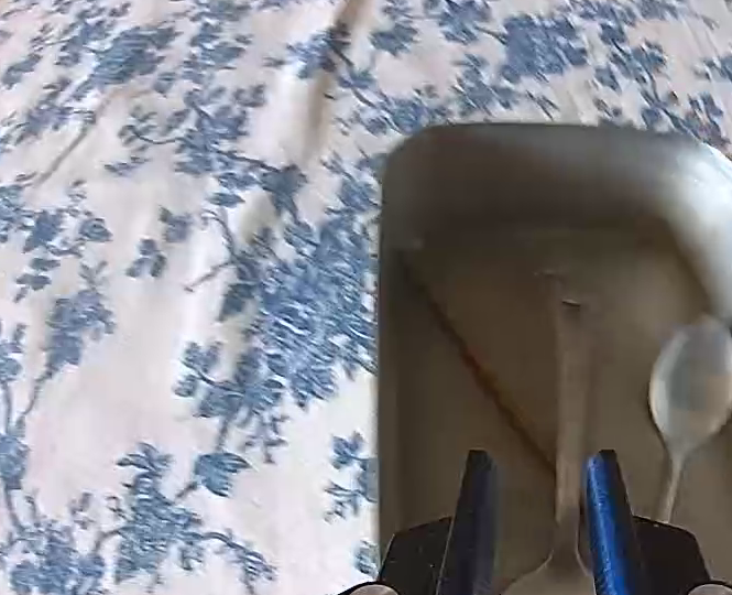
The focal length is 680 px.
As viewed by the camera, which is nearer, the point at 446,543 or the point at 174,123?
the point at 446,543

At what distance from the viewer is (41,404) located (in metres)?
0.226

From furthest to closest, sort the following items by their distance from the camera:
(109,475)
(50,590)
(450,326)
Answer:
(450,326) → (109,475) → (50,590)

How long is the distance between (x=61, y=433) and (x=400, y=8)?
284mm

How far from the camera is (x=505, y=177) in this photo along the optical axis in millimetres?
230

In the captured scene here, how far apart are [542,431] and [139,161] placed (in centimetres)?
21.2

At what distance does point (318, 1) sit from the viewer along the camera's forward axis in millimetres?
370

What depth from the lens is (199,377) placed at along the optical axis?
0.229 meters

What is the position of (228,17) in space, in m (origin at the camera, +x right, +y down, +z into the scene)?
(-0.087, -0.160, 0.368)

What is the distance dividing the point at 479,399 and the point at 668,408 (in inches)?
2.43

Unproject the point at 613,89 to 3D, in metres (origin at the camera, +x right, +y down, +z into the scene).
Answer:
(0.121, -0.106, 0.314)

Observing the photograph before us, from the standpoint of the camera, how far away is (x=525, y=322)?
0.232 metres

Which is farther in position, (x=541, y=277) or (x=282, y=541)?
(x=541, y=277)

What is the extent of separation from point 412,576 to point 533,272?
168mm

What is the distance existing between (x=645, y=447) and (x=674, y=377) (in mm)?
25

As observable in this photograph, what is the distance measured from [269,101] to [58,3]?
0.222m

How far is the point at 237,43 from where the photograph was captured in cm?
35.0

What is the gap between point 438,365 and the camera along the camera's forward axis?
22.5 cm

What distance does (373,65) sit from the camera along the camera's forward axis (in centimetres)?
33.0

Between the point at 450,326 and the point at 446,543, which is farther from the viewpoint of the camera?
the point at 450,326

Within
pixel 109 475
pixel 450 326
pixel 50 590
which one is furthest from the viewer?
pixel 450 326

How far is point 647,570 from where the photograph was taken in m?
0.081

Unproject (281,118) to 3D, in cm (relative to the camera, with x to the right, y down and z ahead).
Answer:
(-4.2, -8.2, 30.7)
